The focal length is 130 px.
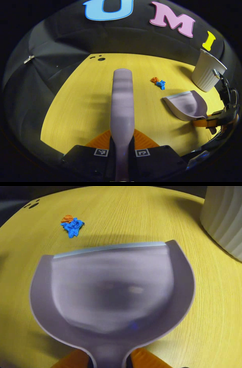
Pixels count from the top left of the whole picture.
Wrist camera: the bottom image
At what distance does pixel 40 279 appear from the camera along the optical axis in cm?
14.9

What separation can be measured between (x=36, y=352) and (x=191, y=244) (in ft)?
1.06

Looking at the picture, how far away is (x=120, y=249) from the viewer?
0.18m

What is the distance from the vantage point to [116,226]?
0.22m

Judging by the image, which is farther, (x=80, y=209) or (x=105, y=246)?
(x=80, y=209)

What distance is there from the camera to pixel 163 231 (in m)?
0.21

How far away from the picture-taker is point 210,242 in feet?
0.67

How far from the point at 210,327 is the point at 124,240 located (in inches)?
7.91

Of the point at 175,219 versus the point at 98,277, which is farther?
the point at 175,219

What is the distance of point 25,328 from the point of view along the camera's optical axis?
0.434ft

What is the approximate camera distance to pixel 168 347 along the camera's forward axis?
0.394 ft

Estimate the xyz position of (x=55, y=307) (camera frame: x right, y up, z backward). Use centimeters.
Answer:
(-8.8, -4.5, -14.9)

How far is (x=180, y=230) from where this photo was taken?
21.7cm

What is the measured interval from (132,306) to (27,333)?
0.530 feet

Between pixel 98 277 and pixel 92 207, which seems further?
pixel 92 207

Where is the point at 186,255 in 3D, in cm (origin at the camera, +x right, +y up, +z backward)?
(10.9, 4.2, -18.5)

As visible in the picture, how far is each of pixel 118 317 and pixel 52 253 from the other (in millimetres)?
169
